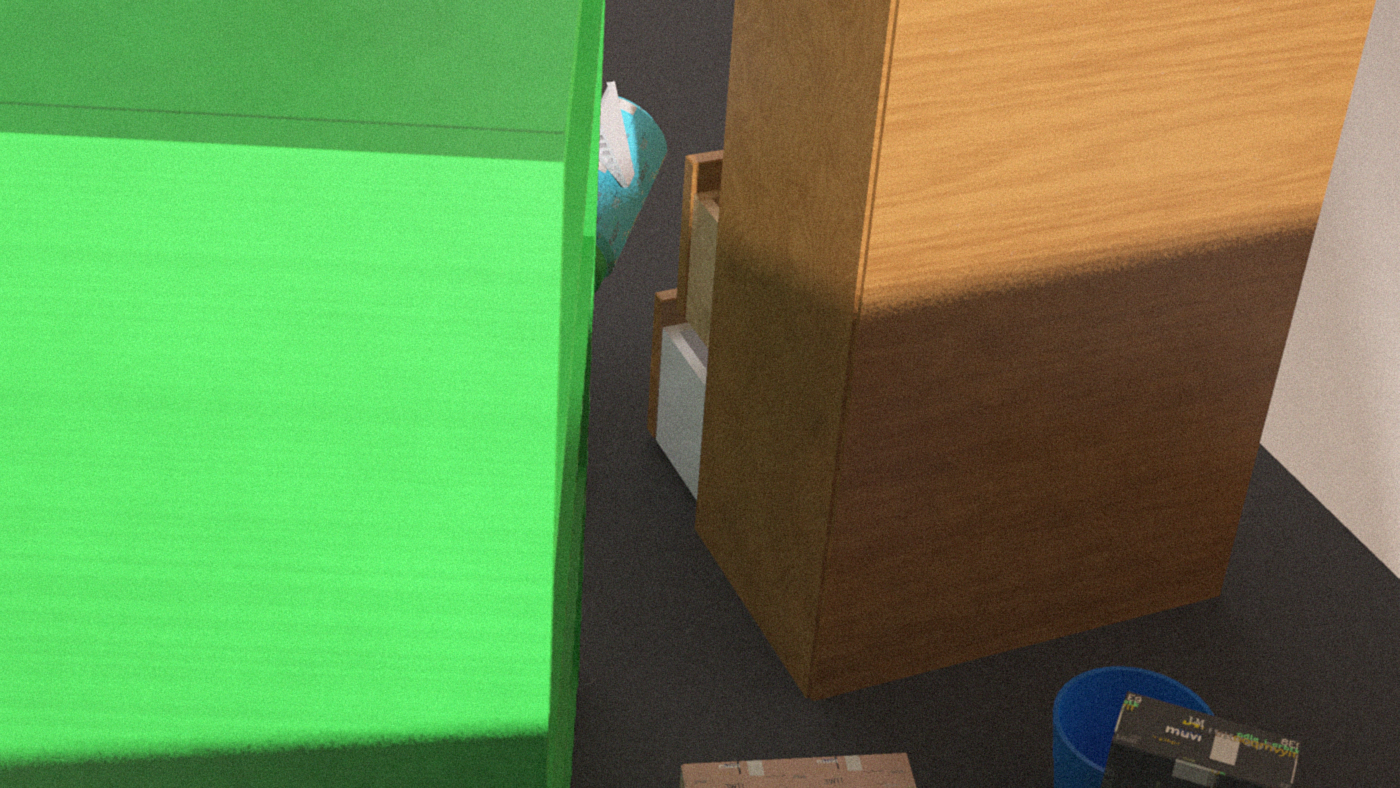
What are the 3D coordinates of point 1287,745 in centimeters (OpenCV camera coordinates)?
(28.3, 16.9, 104.2)

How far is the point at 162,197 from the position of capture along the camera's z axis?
573 mm

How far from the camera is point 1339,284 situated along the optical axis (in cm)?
328.9

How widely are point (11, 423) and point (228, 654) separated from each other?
0.102m

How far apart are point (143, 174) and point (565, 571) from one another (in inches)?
14.21

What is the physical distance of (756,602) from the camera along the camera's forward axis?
52.90 inches

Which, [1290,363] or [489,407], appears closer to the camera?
[489,407]

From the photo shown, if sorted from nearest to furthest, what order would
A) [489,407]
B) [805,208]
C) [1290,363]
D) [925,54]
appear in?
[489,407]
[925,54]
[805,208]
[1290,363]

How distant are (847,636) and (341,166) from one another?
75.8 cm

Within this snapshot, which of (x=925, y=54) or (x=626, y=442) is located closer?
(x=925, y=54)

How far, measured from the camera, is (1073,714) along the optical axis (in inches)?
47.70

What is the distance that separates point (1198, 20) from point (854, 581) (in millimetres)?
370

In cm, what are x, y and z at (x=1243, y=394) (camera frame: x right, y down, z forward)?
(32.6, 0.0, 129.6)

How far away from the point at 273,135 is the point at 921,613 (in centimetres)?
78.7

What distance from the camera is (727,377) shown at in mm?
1319

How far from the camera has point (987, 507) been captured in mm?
1261

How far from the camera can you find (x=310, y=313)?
1.948ft

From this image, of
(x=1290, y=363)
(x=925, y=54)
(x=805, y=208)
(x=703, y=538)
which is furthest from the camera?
(x=1290, y=363)

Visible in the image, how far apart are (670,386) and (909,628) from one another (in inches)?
10.04

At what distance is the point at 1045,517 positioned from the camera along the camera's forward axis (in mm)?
1286

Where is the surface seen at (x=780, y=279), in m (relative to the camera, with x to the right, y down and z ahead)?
(0.045, -0.064, 1.217)

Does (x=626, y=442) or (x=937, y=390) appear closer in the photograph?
(x=937, y=390)

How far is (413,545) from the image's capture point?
641mm
